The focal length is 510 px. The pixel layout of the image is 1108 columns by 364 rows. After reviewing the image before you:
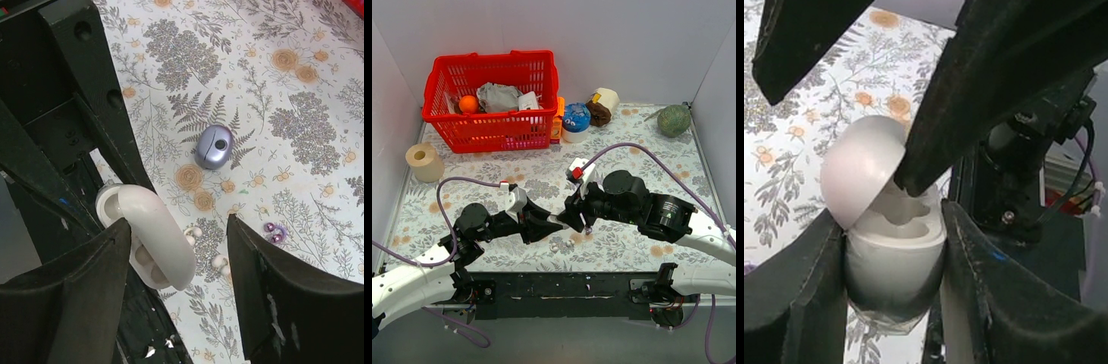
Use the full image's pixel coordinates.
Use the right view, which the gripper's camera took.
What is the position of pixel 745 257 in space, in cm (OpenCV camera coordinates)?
(-14.1, 5.9, 39.4)

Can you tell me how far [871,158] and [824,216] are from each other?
0.84 inches

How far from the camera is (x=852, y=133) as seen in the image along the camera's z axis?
0.12 meters

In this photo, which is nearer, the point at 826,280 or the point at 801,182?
the point at 826,280

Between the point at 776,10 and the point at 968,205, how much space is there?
36.8 centimetres

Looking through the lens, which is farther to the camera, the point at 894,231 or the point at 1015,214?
the point at 1015,214

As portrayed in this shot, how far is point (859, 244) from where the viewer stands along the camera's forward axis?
0.11 metres

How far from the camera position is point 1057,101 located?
1.407 ft

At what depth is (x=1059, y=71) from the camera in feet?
0.45

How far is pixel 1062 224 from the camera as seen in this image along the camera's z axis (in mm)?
509

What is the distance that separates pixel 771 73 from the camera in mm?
141

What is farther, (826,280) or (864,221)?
(864,221)

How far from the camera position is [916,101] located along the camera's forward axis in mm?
578

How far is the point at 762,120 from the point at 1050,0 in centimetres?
42.3

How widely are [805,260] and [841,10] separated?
0.286 feet

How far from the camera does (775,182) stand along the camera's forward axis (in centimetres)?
45.0

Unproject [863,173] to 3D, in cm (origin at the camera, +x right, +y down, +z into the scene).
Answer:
(-1.4, -0.2, 11.2)

